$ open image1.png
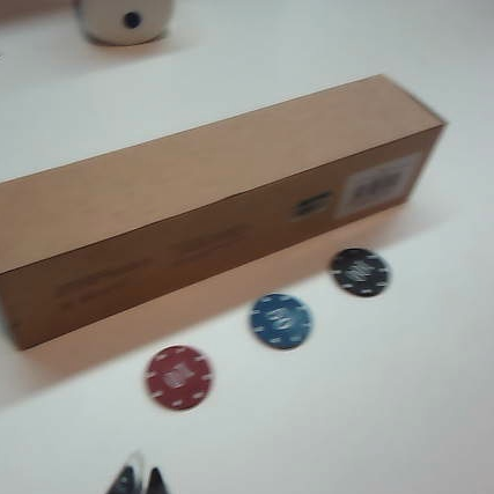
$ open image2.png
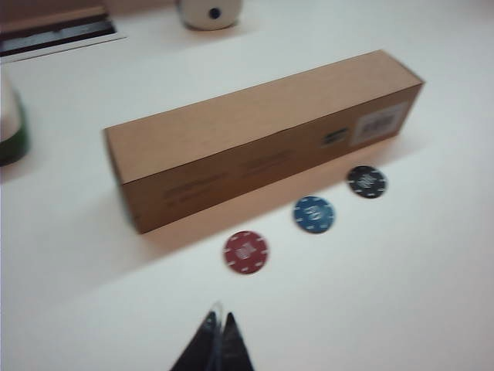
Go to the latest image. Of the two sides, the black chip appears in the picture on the right.
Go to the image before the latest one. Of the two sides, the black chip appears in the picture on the right.
